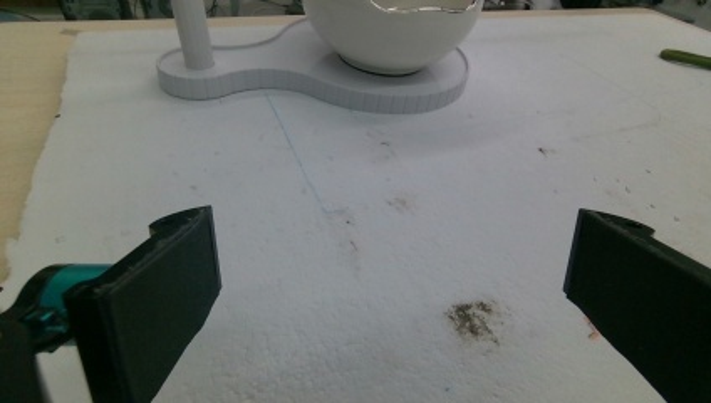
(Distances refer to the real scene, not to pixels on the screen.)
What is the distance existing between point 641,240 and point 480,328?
9.3cm

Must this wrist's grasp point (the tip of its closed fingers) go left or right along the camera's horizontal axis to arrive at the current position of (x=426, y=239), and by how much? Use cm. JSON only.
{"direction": "right", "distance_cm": 2.6}

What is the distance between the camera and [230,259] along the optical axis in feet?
0.538

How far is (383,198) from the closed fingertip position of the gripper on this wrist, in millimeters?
91

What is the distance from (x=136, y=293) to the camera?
6.1 centimetres

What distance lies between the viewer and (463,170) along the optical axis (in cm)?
23.0

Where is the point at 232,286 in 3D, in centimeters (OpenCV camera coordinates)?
(-5.2, 3.7, 15.5)

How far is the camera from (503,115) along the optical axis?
28.8 cm

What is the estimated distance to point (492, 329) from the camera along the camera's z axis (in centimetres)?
15.4

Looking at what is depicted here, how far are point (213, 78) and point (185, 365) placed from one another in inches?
7.56

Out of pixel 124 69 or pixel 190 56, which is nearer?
pixel 190 56

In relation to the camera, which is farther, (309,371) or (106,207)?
(106,207)

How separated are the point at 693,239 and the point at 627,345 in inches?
7.57

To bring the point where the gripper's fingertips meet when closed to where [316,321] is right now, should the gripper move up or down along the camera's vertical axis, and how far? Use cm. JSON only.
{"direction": "down", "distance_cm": 4.3}

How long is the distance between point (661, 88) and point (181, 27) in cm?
44.5

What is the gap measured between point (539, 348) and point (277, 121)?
19.6 cm

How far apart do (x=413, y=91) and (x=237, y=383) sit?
222 millimetres

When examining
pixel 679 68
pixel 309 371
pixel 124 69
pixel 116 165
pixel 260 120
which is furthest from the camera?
pixel 679 68

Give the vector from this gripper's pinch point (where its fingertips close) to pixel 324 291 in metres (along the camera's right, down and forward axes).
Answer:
(-0.024, 0.033, 0.045)

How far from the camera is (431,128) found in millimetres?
261

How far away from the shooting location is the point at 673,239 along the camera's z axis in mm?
207

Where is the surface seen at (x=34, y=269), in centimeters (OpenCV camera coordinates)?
(-13.2, 2.9, 14.9)

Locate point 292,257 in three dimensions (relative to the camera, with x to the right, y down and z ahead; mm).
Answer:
(-28, 27, 168)

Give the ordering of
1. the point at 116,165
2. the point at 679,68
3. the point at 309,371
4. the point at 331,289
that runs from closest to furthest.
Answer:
1. the point at 309,371
2. the point at 331,289
3. the point at 116,165
4. the point at 679,68

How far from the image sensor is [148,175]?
195mm

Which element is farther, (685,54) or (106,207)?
(685,54)

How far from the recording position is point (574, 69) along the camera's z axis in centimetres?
37.5
